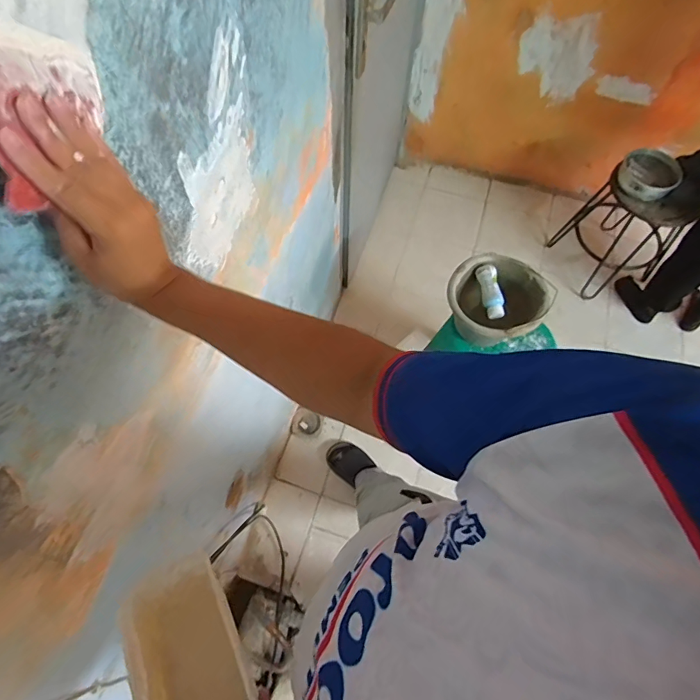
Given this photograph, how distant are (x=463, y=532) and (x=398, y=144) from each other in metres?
2.214

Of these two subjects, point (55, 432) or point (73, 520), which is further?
point (73, 520)

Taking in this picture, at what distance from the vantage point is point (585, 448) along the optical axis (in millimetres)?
226

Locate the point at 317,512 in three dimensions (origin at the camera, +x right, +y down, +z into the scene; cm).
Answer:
(-11.1, 54.7, 149.0)

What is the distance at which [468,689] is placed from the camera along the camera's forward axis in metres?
0.209

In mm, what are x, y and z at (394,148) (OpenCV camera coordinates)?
(214, -977, 2147)

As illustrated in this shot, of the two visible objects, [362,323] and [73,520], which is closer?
[73,520]

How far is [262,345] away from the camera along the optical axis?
43.4cm

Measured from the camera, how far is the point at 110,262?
0.362 metres

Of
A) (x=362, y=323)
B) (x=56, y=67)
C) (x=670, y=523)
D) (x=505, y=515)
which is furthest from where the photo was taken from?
(x=362, y=323)

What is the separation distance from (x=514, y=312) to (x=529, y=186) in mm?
1175

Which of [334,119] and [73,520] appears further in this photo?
[334,119]

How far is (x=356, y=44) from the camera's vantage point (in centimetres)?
100.7

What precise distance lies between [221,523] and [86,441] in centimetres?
68.7

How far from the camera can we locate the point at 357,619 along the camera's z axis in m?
0.347

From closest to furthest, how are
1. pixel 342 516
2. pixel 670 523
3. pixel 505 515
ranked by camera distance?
pixel 670 523 < pixel 505 515 < pixel 342 516

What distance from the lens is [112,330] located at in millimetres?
508

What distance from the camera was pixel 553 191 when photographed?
6.821 feet

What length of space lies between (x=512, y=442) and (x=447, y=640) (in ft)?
0.364

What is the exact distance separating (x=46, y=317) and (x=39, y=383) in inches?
2.60

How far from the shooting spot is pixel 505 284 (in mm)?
1201

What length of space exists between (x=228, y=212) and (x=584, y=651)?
668 mm

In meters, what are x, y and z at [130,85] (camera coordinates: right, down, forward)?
(-0.207, -0.249, 0.418)
